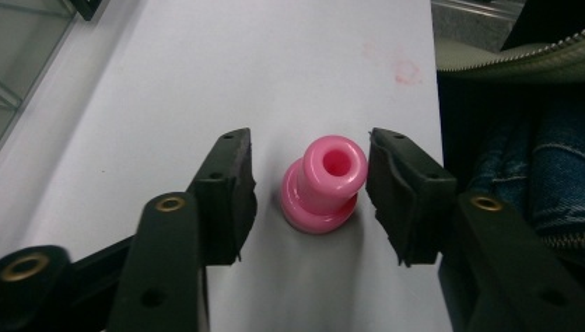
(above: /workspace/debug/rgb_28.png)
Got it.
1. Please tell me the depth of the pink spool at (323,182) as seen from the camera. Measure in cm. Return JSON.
{"result_cm": 7.9}
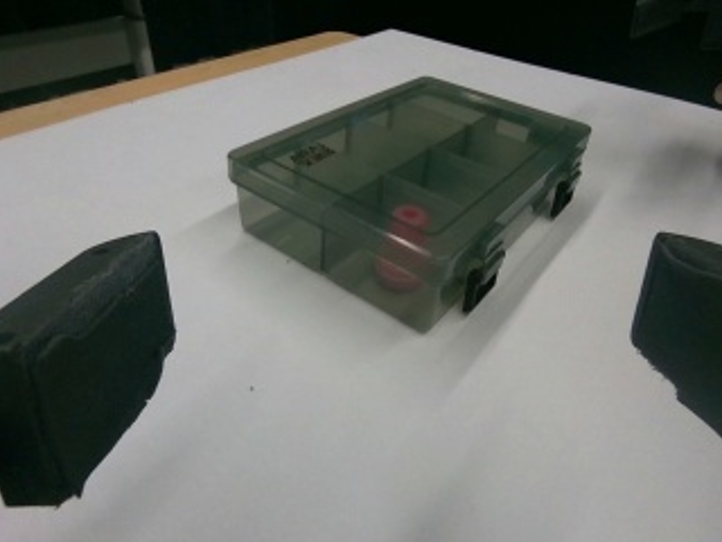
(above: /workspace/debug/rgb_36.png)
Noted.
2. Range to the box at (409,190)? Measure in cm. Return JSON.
{"result_cm": 25.2}
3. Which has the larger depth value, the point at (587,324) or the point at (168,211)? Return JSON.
{"result": "point at (168,211)"}
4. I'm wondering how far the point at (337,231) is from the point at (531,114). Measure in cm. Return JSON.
{"result_cm": 19.3}
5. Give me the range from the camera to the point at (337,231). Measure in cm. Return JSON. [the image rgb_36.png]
{"result_cm": 22.5}
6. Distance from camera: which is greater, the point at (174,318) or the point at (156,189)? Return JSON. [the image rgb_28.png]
{"result": "point at (156,189)"}
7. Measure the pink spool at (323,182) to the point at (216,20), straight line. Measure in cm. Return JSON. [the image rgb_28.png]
{"result_cm": 10.8}
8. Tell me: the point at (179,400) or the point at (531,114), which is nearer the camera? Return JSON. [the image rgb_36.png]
{"result": "point at (179,400)"}
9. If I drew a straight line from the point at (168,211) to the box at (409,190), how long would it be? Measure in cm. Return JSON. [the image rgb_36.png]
{"result_cm": 14.7}
